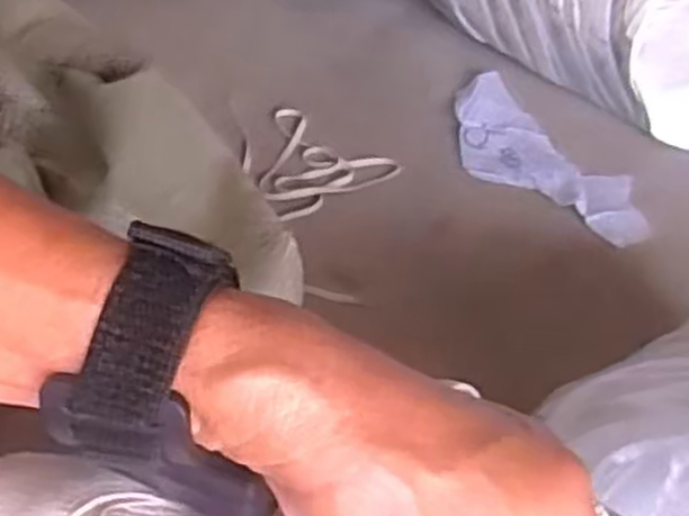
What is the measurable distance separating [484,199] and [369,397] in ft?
2.640

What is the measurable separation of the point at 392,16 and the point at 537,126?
0.983 feet

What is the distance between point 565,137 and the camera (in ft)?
3.534

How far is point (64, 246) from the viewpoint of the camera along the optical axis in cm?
20.9

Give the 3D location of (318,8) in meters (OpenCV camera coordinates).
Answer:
(-0.036, -0.347, 1.214)

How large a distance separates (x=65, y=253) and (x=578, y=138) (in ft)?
3.096

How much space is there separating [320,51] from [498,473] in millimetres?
999

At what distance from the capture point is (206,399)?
204 mm

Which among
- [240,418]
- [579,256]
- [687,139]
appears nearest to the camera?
[240,418]

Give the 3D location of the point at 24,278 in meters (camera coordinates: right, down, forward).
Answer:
(-0.072, 0.004, 0.204)

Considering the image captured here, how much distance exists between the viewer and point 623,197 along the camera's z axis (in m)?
0.963

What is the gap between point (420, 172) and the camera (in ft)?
3.323

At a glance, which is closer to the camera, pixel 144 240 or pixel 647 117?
pixel 144 240

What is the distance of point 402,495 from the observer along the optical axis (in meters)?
0.200

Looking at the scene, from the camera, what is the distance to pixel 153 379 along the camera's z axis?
20.3 cm

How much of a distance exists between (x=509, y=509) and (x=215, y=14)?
1041mm

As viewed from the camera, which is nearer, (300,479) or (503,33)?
(300,479)

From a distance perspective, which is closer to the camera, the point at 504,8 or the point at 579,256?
the point at 579,256

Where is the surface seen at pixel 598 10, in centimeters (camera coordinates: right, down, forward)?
(29.0, -28.3, 97.4)

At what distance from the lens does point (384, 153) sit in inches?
40.66

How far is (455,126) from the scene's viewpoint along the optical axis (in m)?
1.072

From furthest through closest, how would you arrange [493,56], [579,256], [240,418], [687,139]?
[493,56] > [687,139] > [579,256] > [240,418]

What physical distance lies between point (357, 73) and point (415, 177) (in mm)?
204
